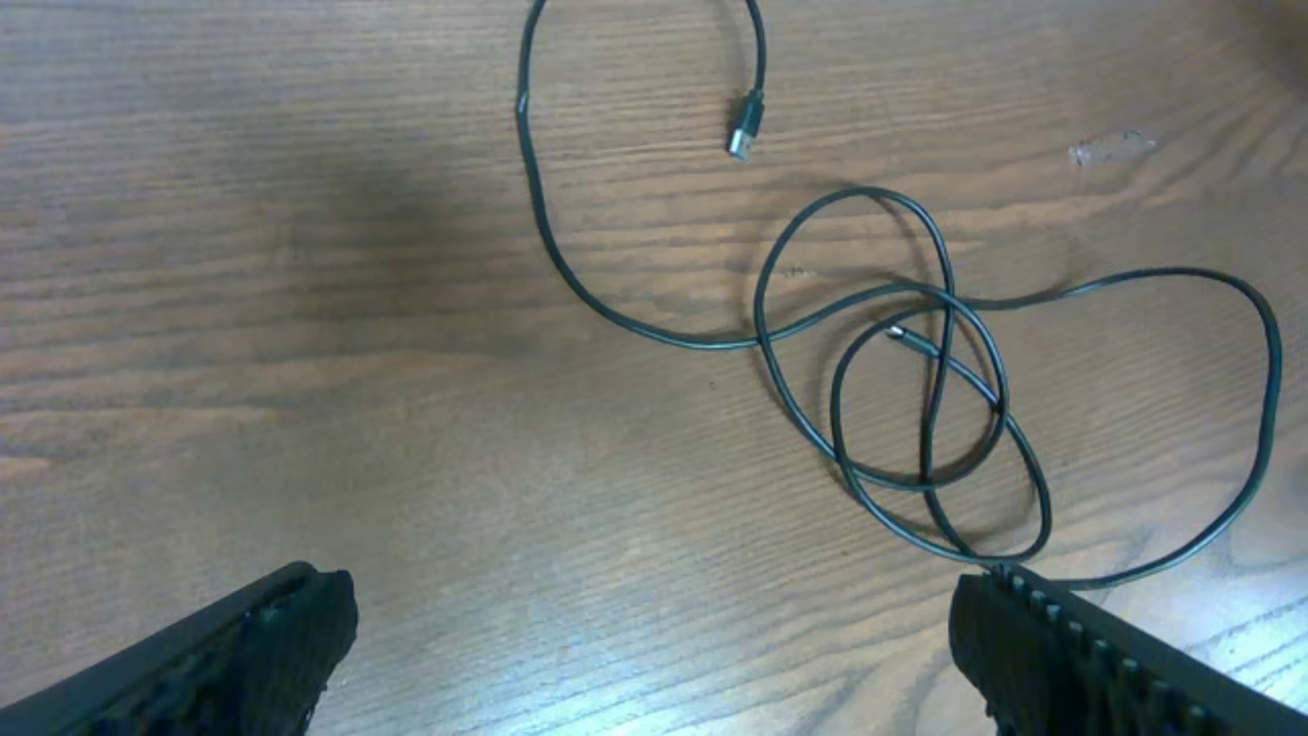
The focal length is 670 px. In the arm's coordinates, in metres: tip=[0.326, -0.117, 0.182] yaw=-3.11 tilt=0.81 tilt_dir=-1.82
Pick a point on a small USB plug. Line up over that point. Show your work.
Small USB plug: at (751, 109)
Spot straight below the gripper: (522, 590)
Offset right in the image ~ 0.101 m
Offset up in the image ~ 0.243 m
Image right, in the arm's axes = (cos(yaw), sin(yaw)) = (cos(-3.11), sin(-3.11)) = (-1.000, -0.032)
Image up, in the arm's axes = (-sin(yaw), cos(yaw)) = (0.032, -1.000)
Move = offset right * image right + offset up * image up = 0.101 * (-1.000, -0.032) + 0.243 * (0.032, -1.000) = (-0.093, -0.246) m
Target = tip + move = (0.326, -0.117) + (-0.093, -0.246) = (0.233, -0.363) m
Distance to move = sqrt((-0.093)**2 + (-0.246)**2) = 0.263 m
Lined up to begin with (within 0.02 m)? 0.263 >= 0.02, so no
